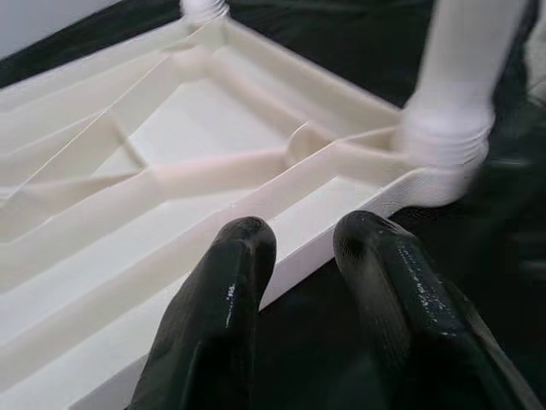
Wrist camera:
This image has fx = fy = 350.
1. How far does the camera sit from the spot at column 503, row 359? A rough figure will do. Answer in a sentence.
The depth of the spot at column 503, row 359 is 6 centimetres.
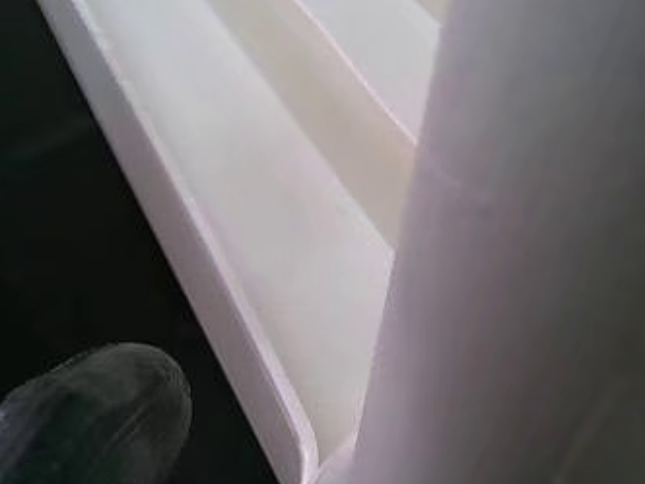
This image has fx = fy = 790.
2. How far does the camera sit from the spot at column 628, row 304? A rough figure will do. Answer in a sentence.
The depth of the spot at column 628, row 304 is 7 centimetres.
